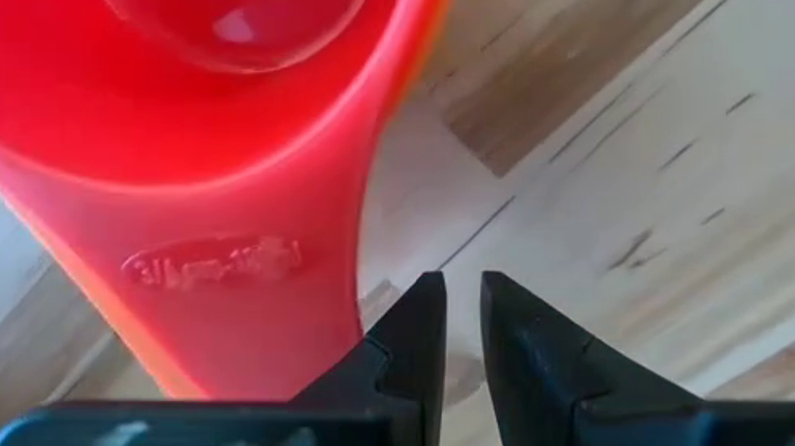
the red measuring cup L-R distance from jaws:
left: 1.8 inches
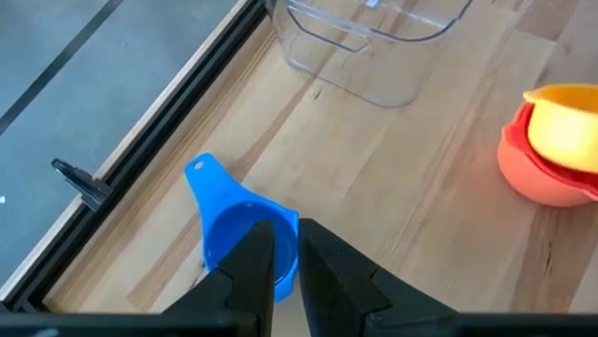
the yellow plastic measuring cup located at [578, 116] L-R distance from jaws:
right: 7.4 inches
